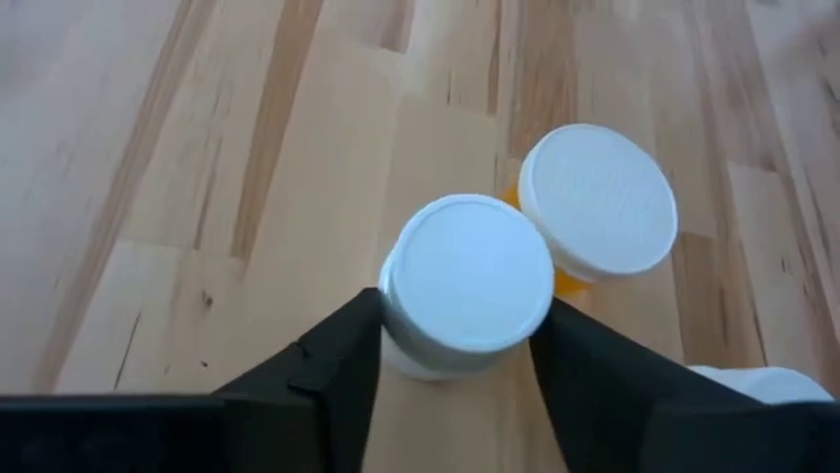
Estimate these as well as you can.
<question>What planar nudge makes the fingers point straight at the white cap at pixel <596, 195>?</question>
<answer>3.6 centimeters to the right, 2.8 centimeters up</answer>
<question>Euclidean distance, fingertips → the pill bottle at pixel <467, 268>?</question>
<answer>2.3 centimeters</answer>
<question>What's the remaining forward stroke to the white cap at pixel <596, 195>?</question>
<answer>1.3 centimeters</answer>
